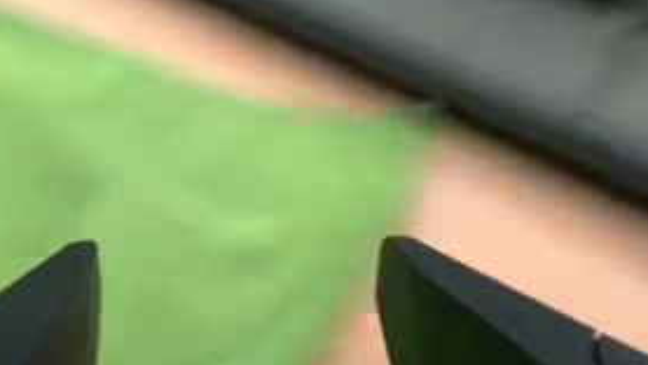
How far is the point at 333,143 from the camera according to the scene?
11.78 inches

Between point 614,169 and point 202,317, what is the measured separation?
167 millimetres

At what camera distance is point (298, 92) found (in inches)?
12.56

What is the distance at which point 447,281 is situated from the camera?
0.094m

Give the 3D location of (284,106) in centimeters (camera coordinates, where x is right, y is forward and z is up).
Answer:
(-1.7, 31.0, 3.1)

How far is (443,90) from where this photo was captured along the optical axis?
321mm

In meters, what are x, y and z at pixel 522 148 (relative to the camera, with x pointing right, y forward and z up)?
(0.074, 0.316, 0.014)

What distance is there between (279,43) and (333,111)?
4.9 centimetres

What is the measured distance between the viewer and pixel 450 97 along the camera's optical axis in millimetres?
321

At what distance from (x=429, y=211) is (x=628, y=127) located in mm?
1709

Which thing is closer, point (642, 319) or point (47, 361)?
point (47, 361)

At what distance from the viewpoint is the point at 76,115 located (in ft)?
0.919

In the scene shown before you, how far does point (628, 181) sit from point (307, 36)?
0.447 feet

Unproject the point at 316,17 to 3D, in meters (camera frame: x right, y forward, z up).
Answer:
(-0.004, 0.335, 0.072)

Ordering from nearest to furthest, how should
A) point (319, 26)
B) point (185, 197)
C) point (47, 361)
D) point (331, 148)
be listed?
point (47, 361)
point (185, 197)
point (331, 148)
point (319, 26)

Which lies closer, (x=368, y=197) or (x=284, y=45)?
(x=368, y=197)

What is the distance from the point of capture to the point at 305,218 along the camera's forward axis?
26.8 centimetres

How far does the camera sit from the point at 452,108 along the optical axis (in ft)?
1.059

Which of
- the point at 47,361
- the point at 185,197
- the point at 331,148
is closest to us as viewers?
the point at 47,361

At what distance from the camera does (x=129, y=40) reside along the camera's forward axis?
321 millimetres

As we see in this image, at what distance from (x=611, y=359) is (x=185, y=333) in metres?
0.163

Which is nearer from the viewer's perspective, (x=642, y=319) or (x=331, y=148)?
(x=642, y=319)

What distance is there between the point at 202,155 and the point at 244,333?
0.255 ft
